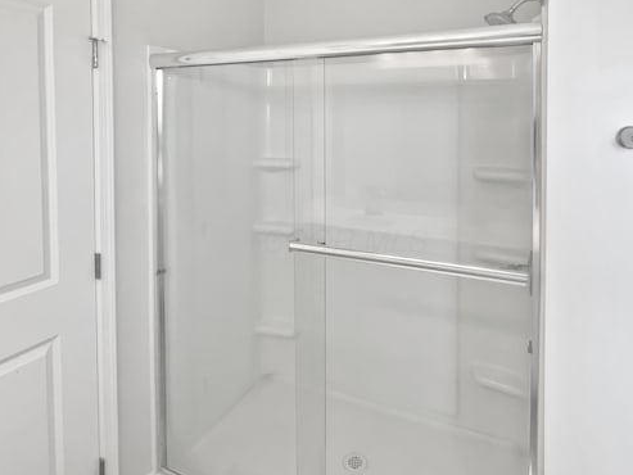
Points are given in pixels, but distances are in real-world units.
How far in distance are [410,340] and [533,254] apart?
0.93m

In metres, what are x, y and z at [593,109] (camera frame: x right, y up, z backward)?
(0.70, 0.32, -1.18)

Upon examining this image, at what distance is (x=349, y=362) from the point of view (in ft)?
6.91

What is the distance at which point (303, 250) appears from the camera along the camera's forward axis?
1770 mm

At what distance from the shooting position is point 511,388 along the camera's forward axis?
181 cm

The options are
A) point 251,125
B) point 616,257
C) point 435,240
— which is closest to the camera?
point 616,257

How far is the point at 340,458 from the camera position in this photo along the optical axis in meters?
1.96

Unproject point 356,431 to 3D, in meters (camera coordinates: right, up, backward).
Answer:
(0.17, -0.83, -2.07)

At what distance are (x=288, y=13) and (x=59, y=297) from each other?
73.5 inches

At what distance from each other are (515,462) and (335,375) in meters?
0.76

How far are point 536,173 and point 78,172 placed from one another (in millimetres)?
1429

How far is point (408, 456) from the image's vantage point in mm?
2014

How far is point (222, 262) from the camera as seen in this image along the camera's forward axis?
2151 millimetres

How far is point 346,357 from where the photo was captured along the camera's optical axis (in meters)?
2.10

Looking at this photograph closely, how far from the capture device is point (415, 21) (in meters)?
2.31

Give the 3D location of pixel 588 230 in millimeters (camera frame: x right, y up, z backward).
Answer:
(702, 18, -1215)

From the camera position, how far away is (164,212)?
6.68 feet

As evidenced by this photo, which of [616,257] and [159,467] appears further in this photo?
[159,467]

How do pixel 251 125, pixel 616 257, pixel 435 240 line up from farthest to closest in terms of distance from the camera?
pixel 251 125 → pixel 435 240 → pixel 616 257

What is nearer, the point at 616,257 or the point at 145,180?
the point at 616,257

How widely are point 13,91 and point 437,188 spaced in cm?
135

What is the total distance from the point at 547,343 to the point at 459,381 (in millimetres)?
792

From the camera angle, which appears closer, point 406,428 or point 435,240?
point 435,240
